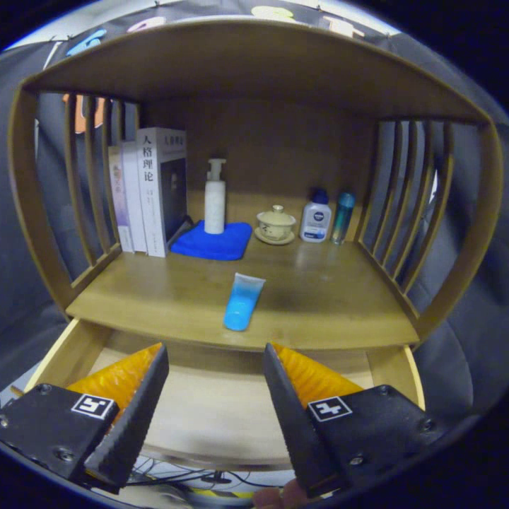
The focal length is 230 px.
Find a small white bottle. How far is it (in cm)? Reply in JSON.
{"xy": [316, 221], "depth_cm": 47.0}
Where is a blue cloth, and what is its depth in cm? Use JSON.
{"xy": [216, 243], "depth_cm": 44.3}
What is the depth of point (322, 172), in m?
0.44
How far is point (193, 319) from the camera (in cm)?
27.8
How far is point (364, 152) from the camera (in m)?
0.38
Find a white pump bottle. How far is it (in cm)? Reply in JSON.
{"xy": [215, 198], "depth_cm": 46.6}
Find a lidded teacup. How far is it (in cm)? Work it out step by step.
Position in the image: (276, 225)
Opposite edges: (257, 221), (295, 228)
Span in the image = √((295 − 257)² + (228 − 221)²) = 39 px
Physical span ≈ 8.1 cm
Depth = focal length × physical span ÷ span in the image = 230 × 8.1 ÷ 39 = 47.8 cm
